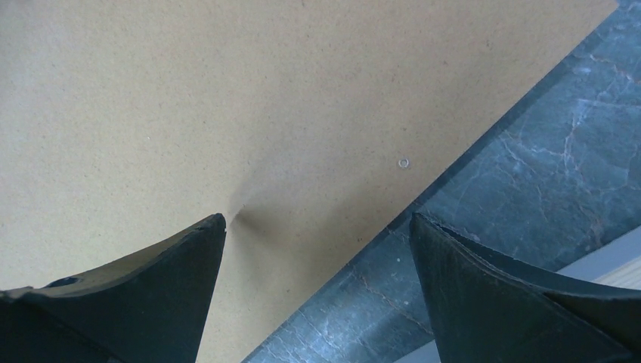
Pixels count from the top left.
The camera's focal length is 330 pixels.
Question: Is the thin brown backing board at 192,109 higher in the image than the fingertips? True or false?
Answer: True.

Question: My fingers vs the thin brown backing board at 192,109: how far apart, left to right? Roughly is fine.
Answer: Approximately 0.06 m to the left.

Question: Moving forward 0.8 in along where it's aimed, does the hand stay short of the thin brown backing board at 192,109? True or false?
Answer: true

